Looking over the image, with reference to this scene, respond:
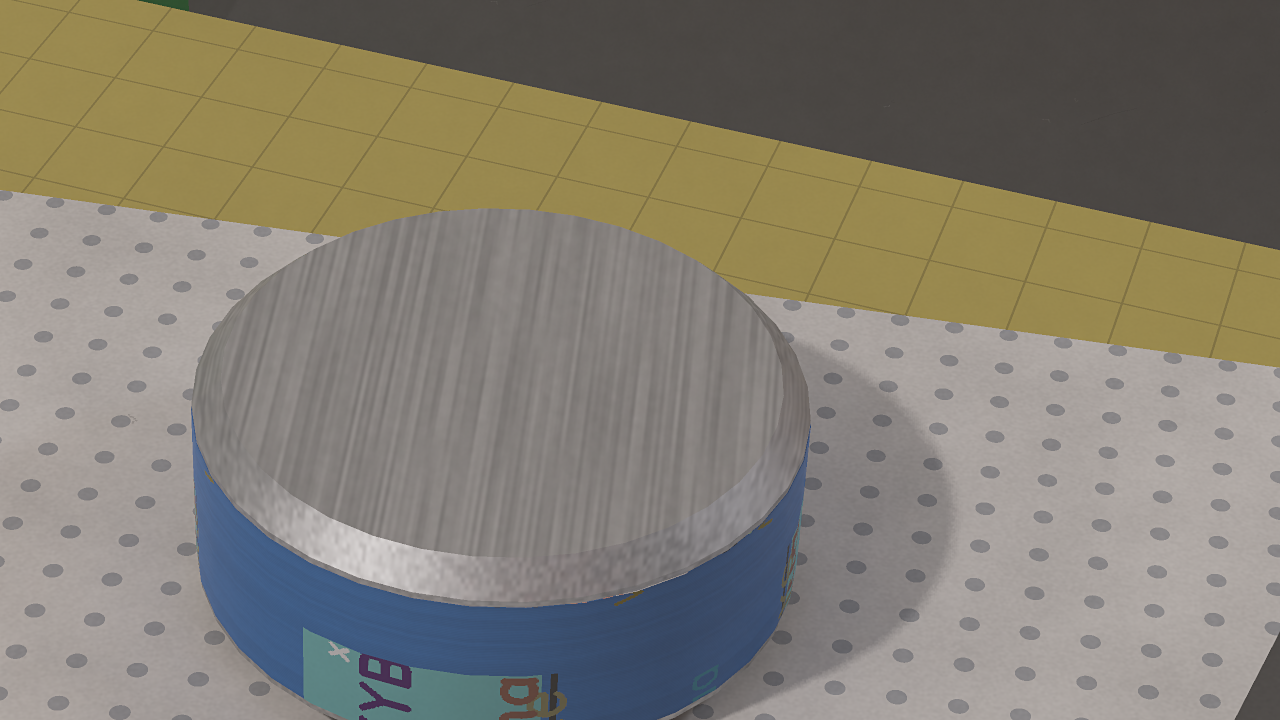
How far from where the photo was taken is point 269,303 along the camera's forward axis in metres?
0.487

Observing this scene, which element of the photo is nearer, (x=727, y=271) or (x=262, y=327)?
(x=262, y=327)

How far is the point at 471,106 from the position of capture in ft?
1.948

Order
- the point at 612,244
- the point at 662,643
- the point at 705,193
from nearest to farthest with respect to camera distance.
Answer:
the point at 662,643 < the point at 612,244 < the point at 705,193

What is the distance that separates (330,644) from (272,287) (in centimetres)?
5.8

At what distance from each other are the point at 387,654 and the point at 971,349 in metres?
0.129

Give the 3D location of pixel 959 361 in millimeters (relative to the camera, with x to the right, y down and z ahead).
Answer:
(50, 0, 542)

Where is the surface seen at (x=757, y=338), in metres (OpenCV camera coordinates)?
(0.016, -0.003, 0.486)

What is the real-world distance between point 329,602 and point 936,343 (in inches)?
5.13

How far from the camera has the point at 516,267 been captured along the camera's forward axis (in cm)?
49.7

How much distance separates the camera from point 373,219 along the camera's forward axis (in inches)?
22.30

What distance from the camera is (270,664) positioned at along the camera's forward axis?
470mm

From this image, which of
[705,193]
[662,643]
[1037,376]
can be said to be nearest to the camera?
[662,643]

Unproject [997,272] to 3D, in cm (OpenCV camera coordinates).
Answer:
(5.8, -1.4, 56.4)

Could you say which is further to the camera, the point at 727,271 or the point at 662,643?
the point at 727,271

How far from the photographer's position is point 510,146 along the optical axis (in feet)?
1.919

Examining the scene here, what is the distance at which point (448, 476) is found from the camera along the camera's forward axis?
0.460 metres

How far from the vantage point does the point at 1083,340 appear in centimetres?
54.8

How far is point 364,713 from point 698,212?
138mm

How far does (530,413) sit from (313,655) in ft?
0.143

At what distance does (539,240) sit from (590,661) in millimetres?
74

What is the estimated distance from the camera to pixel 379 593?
0.449 meters
